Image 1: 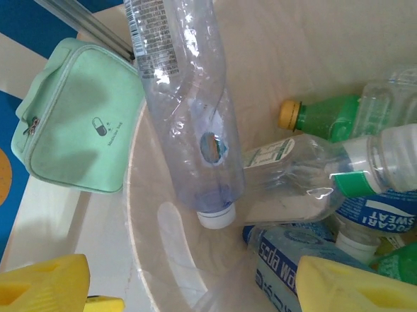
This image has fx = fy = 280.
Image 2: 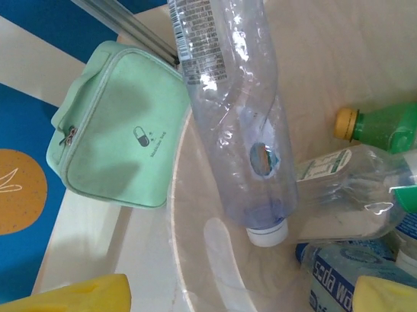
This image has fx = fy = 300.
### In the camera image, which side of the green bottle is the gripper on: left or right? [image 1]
left

